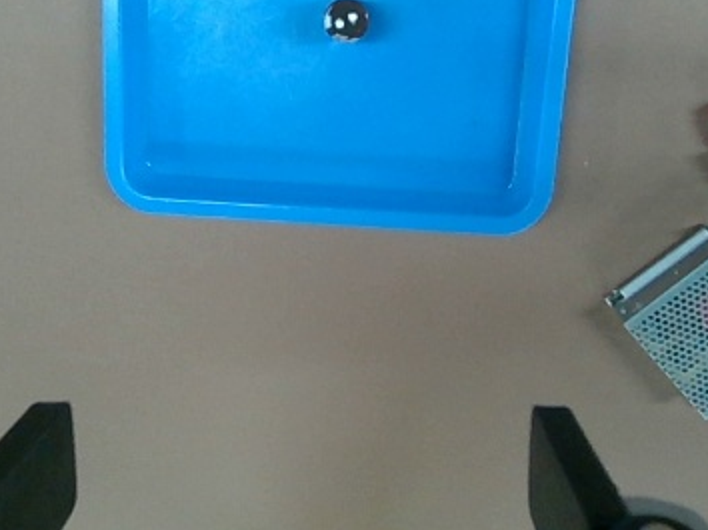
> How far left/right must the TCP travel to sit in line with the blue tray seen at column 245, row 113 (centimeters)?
7.1 cm to the left
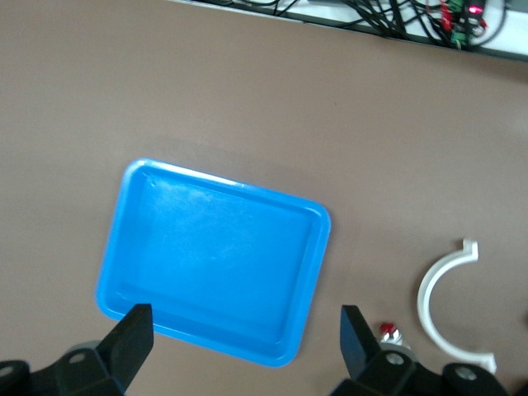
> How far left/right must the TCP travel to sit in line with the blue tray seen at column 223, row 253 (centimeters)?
6.1 cm to the left
